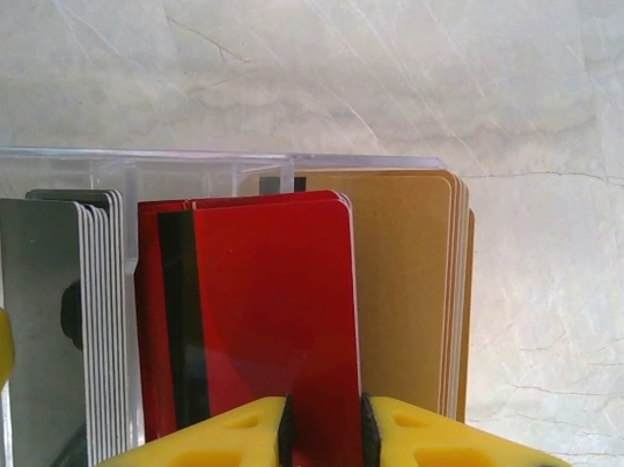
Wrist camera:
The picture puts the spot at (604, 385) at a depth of 191mm.
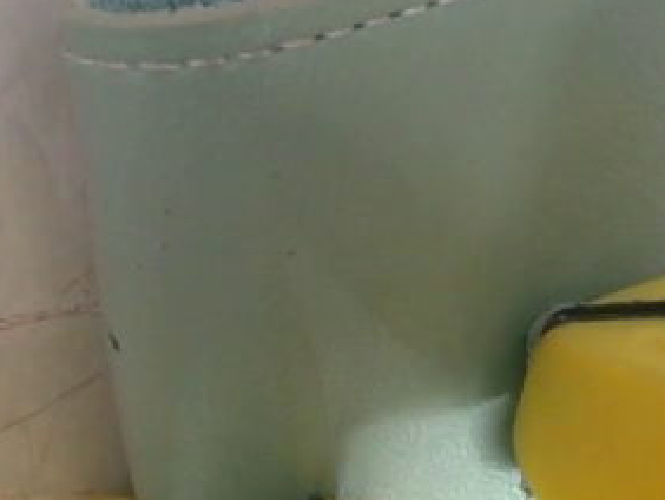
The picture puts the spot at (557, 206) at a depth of 90mm.
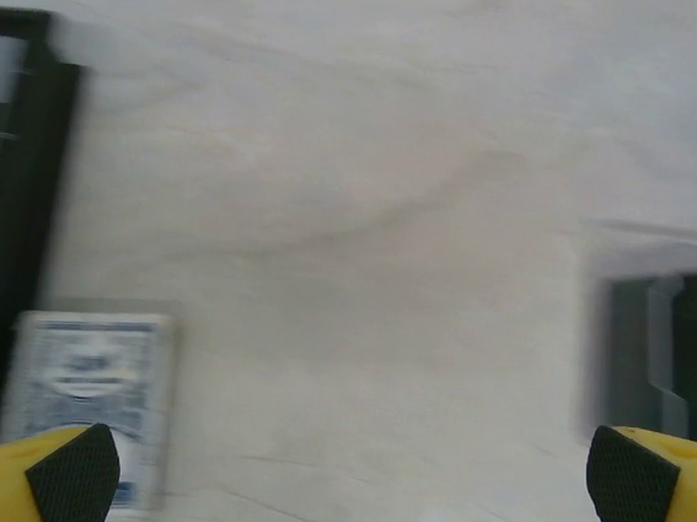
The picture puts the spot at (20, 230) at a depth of 234mm.
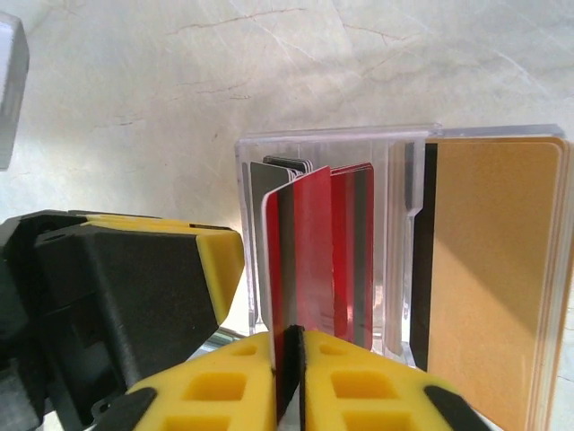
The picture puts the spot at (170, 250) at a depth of 118mm.
